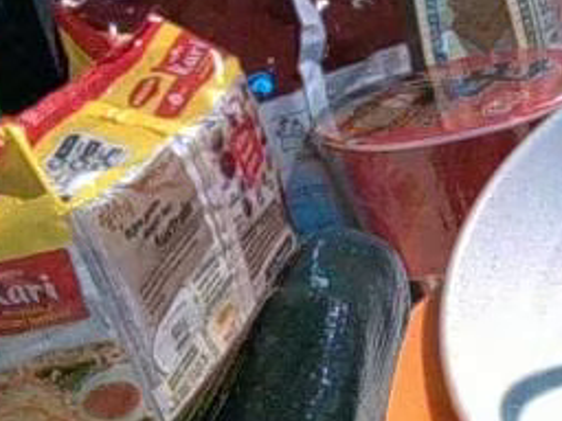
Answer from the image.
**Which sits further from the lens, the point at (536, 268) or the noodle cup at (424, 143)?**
the noodle cup at (424, 143)

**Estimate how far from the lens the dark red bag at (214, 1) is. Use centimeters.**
41.9 cm

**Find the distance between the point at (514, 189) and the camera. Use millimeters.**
288 mm

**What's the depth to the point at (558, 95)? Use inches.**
13.5 in

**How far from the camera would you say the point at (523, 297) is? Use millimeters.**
264 mm

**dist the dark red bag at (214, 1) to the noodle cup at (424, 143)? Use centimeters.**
13.4 cm

